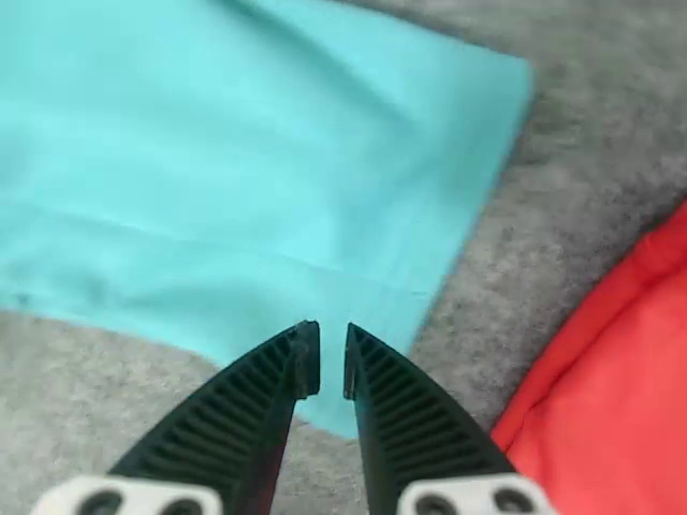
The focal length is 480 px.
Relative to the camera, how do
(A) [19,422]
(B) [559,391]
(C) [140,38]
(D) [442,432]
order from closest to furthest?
(D) [442,432] < (C) [140,38] < (B) [559,391] < (A) [19,422]

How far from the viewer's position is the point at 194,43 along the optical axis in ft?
0.52

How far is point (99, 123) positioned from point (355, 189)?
0.306ft

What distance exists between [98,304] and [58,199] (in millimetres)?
46

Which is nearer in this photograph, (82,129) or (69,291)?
(82,129)

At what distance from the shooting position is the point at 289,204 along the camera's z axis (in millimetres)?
183

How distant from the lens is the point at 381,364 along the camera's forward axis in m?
0.11

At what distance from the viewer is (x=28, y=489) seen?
0.26 m

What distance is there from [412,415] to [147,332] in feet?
0.50

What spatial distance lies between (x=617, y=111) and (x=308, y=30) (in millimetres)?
107

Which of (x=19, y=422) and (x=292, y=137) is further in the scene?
(x=19, y=422)

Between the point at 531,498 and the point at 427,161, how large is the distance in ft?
0.41

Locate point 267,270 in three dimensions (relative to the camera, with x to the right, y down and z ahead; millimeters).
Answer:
(-35, 5, 195)

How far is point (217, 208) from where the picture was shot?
0.18 meters

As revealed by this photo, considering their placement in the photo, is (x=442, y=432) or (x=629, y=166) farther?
(x=629, y=166)

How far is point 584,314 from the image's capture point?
0.626ft

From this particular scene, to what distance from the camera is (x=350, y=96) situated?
0.542ft

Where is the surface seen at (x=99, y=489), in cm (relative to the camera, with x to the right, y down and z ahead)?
(-3.7, 3.4, 7.1)

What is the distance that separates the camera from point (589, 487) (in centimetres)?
21.9

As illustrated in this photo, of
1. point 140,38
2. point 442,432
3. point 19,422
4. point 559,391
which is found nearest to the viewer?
point 442,432

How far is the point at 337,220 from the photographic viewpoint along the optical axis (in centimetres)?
18.5

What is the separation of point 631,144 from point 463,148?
5.8cm

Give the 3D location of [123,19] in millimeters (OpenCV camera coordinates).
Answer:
(-74, -77, 156)
